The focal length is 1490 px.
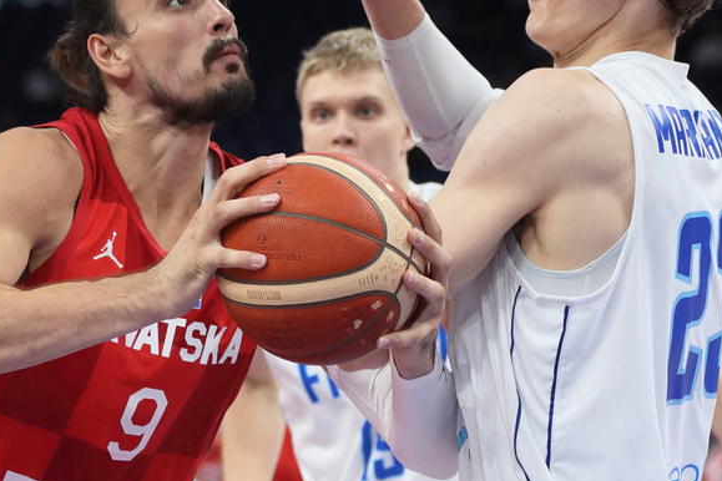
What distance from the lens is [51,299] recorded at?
2.53m

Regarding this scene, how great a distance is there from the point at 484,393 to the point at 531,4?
29.0 inches

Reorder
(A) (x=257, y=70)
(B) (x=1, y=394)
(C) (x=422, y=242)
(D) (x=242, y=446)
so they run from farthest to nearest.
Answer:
1. (A) (x=257, y=70)
2. (D) (x=242, y=446)
3. (B) (x=1, y=394)
4. (C) (x=422, y=242)

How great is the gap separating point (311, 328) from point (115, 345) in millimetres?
664

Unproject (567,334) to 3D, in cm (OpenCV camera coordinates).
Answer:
(34, 15, 245)

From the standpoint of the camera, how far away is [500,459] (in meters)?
2.51

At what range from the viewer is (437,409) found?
2.63 metres

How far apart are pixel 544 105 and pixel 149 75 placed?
1.09 metres

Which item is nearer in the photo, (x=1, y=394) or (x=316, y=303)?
(x=316, y=303)

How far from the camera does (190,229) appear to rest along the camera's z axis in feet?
8.32

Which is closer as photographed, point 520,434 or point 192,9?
point 520,434

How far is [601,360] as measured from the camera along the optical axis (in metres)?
2.45

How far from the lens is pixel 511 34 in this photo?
21.1 metres

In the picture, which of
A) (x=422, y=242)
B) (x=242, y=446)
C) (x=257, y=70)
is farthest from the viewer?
(x=257, y=70)

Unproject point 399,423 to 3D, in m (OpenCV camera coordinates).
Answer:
(0.07, 0.33, 2.65)

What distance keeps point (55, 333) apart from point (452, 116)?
2.85 ft

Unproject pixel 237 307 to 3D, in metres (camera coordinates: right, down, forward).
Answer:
(-0.21, 0.11, 2.49)

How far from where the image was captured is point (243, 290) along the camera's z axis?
2478 mm

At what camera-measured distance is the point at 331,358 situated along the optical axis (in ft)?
8.24

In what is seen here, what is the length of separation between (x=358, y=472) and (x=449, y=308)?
1.41 m

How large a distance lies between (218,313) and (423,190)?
140 cm

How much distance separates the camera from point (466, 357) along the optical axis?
261cm

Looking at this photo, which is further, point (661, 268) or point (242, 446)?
point (242, 446)
